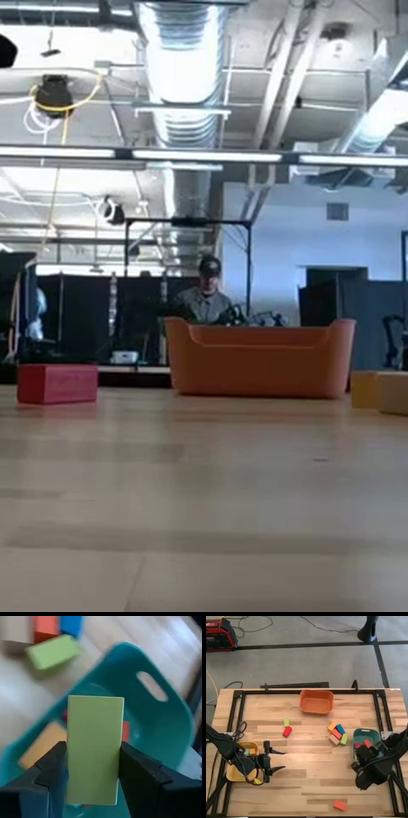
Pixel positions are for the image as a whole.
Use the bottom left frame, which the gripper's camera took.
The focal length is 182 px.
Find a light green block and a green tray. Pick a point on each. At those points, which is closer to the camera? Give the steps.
Light green block: at (94, 748), depth ≈ 9.5 cm
Green tray: at (176, 728), depth ≈ 23.0 cm
Comparison: 9.5 < 23.0
Closer: light green block
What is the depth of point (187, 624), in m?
0.389
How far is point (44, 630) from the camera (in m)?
0.220
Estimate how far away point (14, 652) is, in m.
0.226
